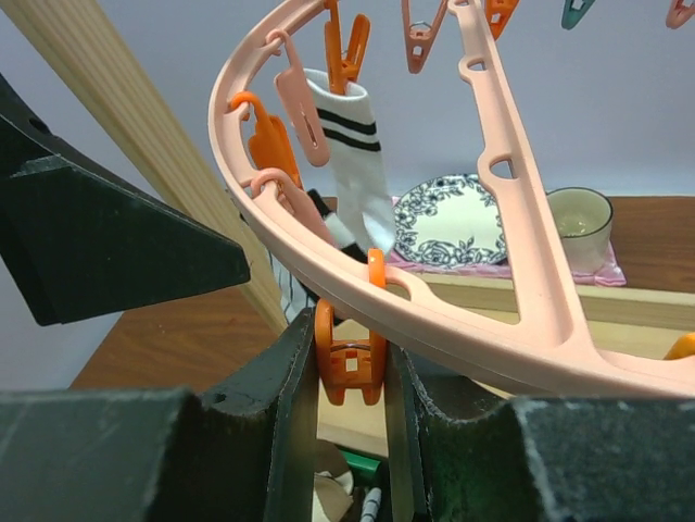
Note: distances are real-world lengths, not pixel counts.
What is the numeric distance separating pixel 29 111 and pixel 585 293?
0.511 metres

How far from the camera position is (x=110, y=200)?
12.9 cm

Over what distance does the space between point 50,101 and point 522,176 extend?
0.786 m

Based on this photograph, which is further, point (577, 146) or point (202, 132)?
point (202, 132)

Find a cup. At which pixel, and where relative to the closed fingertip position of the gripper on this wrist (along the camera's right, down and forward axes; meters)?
(579,223), offset (0.289, -0.075, 0.398)

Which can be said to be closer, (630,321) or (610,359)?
(610,359)

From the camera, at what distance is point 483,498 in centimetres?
4.6

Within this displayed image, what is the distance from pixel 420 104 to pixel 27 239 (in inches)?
24.38

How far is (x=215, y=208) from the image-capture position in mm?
366

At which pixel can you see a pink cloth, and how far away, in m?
[608, 272], 0.511 m

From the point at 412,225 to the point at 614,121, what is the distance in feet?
1.042

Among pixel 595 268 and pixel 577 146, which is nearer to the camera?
pixel 595 268

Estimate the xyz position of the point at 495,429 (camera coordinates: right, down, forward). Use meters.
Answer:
(0.013, 0.015, 0.040)

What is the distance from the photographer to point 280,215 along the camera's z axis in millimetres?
118

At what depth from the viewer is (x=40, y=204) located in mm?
127

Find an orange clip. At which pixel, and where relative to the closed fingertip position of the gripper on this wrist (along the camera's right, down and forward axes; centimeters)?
(350, 364), offset (0.0, 0.8, -3.5)

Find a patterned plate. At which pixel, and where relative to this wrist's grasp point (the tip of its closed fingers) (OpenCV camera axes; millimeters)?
(451, 218), offset (151, -96, 522)

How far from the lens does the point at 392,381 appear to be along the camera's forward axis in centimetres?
10.7

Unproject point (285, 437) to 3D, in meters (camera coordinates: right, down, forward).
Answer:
(-0.012, 0.028, 0.069)

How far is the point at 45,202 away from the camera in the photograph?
12.7 cm

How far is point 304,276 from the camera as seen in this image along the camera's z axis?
0.349ft
